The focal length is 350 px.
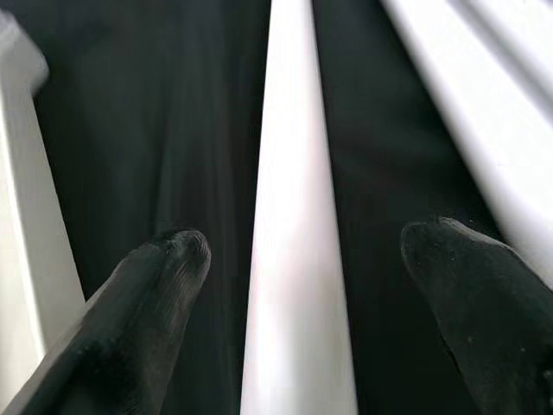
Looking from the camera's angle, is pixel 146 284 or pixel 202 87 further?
pixel 202 87

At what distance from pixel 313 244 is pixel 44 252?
0.120 m

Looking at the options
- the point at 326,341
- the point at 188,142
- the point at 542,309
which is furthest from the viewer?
the point at 188,142

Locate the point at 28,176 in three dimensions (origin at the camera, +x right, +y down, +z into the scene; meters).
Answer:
(-0.133, -0.014, 0.186)

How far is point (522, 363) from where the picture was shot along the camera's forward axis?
0.185ft

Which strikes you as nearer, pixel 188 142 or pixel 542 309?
pixel 542 309

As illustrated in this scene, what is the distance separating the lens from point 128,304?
62mm

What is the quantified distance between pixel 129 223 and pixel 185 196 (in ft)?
0.099

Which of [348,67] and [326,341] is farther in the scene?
[348,67]

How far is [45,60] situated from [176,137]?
0.567 ft

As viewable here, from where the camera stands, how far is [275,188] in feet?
0.532

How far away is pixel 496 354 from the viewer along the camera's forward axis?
0.061m

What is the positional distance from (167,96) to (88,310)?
184mm

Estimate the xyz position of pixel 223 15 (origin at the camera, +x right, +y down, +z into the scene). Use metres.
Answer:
(-0.042, -0.147, 0.272)

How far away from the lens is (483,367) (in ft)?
0.213

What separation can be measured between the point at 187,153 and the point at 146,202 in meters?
0.034

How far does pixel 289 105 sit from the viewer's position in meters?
0.188

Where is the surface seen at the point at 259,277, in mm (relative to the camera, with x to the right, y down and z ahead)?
(-7, 31, 145)

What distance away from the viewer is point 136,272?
6.9 cm

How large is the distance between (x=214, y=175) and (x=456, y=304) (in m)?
0.133

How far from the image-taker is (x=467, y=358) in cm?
6.9

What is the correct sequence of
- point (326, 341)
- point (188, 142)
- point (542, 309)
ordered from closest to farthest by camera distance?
point (542, 309) → point (326, 341) → point (188, 142)

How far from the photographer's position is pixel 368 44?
221 mm
